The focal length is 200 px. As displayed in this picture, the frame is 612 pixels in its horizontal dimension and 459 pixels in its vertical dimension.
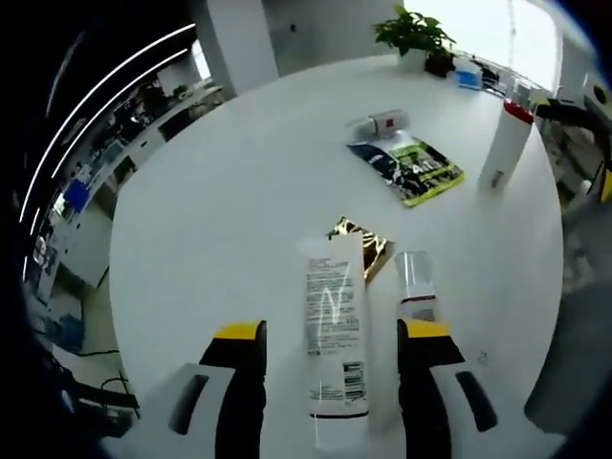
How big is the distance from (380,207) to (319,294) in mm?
121

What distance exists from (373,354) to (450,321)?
7.3cm

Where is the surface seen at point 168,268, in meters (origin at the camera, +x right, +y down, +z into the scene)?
(-0.218, 0.045, 0.215)

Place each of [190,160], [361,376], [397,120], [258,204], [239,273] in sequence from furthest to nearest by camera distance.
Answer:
[190,160] → [397,120] → [258,204] → [239,273] → [361,376]

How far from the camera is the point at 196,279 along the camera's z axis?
19.9 cm

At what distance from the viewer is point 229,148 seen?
36.6 cm

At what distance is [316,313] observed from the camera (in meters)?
0.14

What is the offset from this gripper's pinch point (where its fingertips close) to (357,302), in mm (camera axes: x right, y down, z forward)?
(25, -1, 18)

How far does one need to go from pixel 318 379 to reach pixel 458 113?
0.57 metres

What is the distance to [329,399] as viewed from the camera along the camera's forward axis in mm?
101

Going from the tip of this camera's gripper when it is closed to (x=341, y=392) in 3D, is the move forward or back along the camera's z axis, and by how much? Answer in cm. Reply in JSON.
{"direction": "back", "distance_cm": 2.1}

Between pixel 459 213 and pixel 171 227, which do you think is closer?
pixel 459 213

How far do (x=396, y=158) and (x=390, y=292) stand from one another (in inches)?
7.31

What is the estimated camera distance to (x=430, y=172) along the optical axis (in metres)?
0.23

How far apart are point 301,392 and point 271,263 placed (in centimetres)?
12.7

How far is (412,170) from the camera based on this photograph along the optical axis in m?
0.24

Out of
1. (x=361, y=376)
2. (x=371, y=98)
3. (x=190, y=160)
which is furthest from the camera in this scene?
(x=371, y=98)

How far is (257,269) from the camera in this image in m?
0.20

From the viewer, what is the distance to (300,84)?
0.61 m

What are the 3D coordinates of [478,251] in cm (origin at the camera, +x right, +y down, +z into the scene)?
(15.9, 1.6, 16.9)

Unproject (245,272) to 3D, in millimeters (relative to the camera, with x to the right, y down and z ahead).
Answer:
(-85, 38, 197)

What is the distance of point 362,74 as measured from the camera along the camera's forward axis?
24.63 inches

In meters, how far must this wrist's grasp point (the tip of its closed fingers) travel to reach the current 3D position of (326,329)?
0.02

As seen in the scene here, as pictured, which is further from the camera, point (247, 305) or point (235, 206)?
point (235, 206)

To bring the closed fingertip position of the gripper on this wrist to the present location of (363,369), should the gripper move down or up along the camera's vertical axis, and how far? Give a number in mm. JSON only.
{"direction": "down", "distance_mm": 40}

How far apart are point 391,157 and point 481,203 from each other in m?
0.14

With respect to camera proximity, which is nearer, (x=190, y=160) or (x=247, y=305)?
(x=247, y=305)
